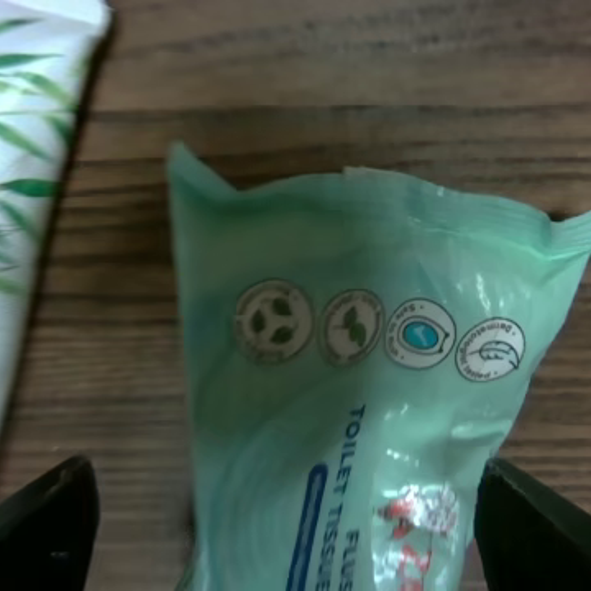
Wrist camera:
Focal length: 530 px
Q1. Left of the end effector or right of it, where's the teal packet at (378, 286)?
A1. Right

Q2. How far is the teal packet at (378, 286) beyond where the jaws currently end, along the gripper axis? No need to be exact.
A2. ~3 cm

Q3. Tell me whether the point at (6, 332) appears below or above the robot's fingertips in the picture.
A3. Above

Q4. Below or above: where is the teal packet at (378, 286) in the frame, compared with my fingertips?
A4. Above

